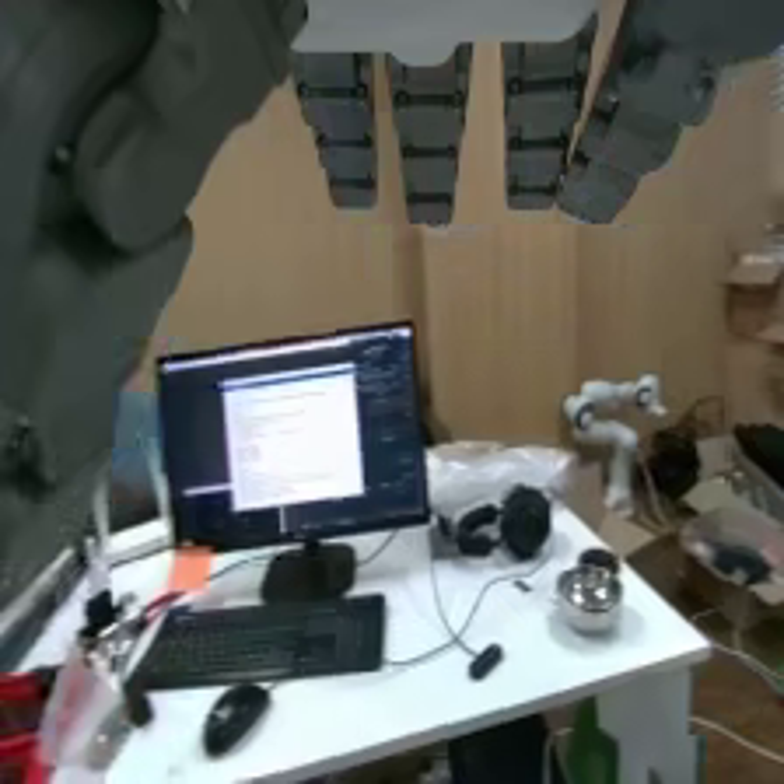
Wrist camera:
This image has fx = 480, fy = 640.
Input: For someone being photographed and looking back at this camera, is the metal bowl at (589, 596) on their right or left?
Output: left
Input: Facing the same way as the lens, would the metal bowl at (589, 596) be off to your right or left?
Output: right
